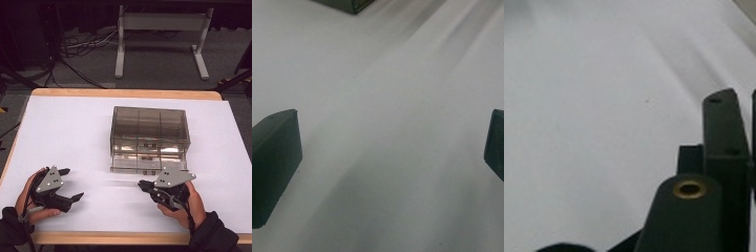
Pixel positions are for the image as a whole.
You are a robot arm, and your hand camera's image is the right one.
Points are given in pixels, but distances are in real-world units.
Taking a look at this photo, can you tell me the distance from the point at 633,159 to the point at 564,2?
0.113 meters

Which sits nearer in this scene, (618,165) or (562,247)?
(562,247)

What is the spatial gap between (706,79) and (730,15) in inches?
1.98

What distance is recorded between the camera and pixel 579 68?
21.0 cm

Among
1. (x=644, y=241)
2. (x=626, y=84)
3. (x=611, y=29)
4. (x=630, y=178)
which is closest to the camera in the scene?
(x=644, y=241)

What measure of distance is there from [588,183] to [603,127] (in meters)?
0.027

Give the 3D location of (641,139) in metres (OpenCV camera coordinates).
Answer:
(0.006, 0.006, 0.182)

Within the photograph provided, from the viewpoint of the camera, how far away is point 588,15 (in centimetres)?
23.2

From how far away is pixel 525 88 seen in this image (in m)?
0.206

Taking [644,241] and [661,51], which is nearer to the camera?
[644,241]

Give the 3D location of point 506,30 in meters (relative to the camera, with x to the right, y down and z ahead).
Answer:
(-0.064, -0.052, 0.231)

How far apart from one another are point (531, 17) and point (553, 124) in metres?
0.076

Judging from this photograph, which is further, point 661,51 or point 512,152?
point 661,51

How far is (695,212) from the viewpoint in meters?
0.064

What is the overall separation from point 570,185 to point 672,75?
0.071 metres

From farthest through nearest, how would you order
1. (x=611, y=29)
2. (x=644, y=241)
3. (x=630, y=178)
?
(x=611, y=29)
(x=630, y=178)
(x=644, y=241)

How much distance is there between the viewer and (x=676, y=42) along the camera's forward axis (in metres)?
0.214

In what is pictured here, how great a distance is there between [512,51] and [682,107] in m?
0.094

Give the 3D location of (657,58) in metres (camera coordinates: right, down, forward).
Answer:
(0.015, -0.035, 0.208)

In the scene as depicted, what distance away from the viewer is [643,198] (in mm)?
166

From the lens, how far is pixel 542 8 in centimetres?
23.9

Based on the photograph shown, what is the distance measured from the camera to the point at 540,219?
0.167 meters

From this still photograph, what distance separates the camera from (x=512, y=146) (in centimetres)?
18.8
